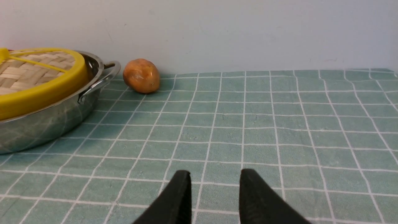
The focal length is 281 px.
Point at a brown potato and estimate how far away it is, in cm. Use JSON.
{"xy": [141, 75], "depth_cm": 50.4}
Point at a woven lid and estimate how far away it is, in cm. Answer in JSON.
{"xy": [34, 74], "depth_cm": 40.1}
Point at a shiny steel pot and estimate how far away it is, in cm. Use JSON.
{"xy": [47, 124], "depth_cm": 36.6}
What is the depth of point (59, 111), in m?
0.369
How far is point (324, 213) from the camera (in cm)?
27.1
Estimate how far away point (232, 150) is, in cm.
35.8
